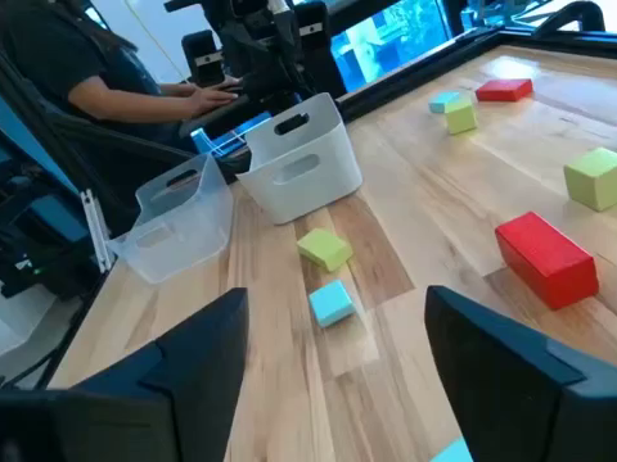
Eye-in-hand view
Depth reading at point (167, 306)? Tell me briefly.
Estimated at 48.8 centimetres.
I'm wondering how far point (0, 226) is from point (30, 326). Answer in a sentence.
I get 280.9 centimetres.
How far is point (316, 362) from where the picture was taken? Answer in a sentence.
I'd say 31.7 centimetres.
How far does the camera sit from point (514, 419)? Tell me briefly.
Approximately 6.9 centimetres.
